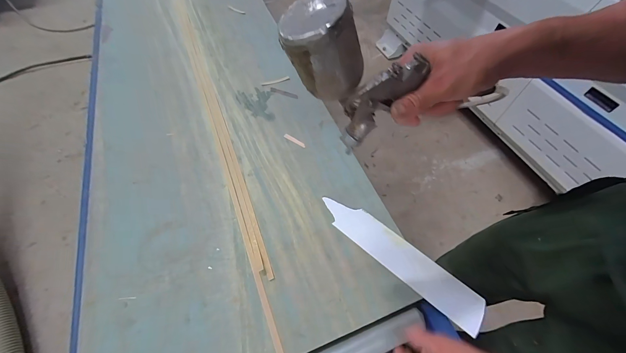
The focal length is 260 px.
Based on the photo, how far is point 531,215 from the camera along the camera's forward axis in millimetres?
537

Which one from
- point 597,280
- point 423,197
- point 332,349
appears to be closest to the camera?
point 597,280

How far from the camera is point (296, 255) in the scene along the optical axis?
585 mm

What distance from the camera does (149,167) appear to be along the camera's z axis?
27.71 inches

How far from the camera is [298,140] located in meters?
0.757

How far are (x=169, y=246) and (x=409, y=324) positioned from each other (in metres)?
0.532

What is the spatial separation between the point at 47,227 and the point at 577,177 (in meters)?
2.385

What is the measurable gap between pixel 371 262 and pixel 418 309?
0.130 meters

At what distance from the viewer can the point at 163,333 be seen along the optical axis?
0.497 meters

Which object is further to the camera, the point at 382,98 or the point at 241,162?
the point at 241,162

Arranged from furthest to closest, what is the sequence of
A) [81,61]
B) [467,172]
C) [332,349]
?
1. [81,61]
2. [467,172]
3. [332,349]

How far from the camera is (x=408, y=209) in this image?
129.6cm

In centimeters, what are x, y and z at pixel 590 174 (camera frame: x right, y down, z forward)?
(113.1, -0.8, 107.7)

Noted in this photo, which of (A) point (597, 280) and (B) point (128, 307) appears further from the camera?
(B) point (128, 307)

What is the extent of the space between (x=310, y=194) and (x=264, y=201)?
117 millimetres

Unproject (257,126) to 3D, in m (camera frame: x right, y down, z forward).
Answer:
(-0.165, -0.148, 0.787)

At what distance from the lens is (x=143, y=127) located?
78.1 cm

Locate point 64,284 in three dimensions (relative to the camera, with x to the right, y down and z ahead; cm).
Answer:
(-99.1, 42.9, 105.3)

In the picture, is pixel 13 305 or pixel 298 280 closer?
pixel 298 280

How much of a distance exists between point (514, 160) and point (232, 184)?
154.4 centimetres

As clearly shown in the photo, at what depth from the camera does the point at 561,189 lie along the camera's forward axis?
4.070 ft

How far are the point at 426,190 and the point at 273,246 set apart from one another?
3.318 ft

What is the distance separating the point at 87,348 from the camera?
47.1 cm
